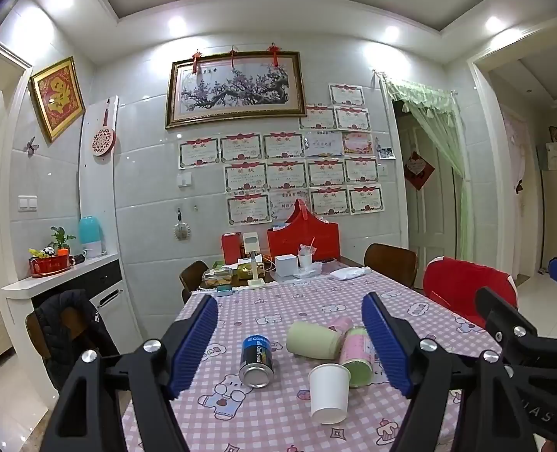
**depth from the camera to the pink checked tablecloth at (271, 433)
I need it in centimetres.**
26.6

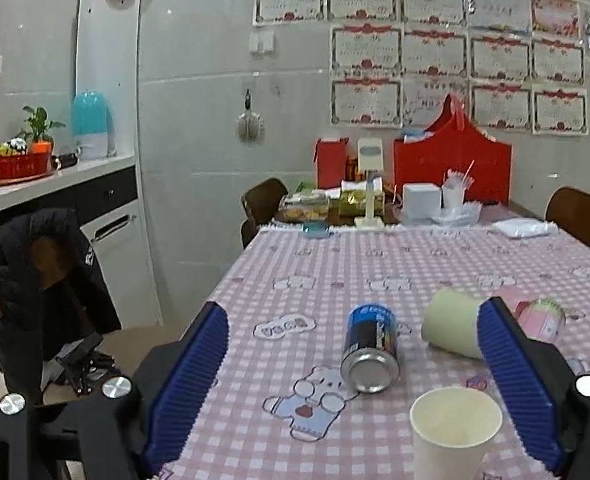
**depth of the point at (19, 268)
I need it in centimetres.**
86.0

